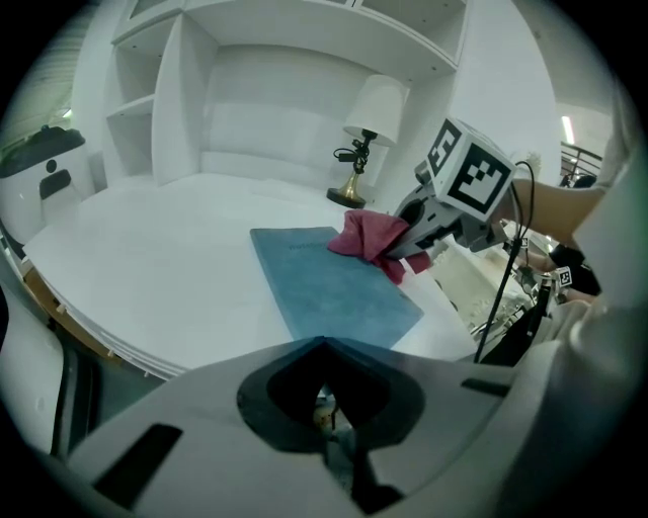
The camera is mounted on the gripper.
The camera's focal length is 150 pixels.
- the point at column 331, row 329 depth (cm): 12.5
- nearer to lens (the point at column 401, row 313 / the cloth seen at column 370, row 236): point at column 401, row 313
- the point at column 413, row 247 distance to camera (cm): 18.6
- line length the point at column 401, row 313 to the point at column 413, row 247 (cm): 8.8
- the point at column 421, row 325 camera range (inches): 6.3
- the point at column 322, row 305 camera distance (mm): 143
